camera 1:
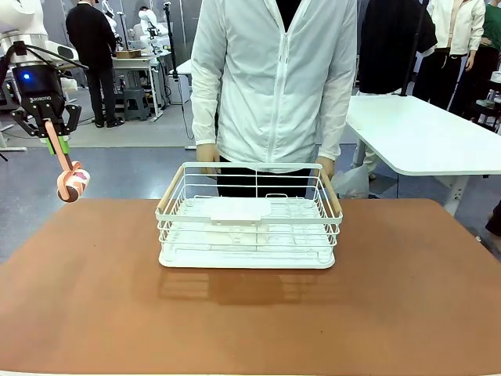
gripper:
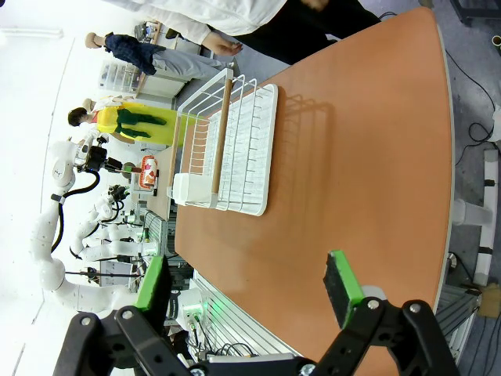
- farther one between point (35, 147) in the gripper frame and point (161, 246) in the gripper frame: point (35, 147) in the gripper frame
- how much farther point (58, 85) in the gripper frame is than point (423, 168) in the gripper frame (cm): 298
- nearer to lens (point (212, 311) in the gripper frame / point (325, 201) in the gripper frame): point (325, 201) in the gripper frame
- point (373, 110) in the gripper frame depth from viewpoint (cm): 40
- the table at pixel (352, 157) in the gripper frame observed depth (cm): 44
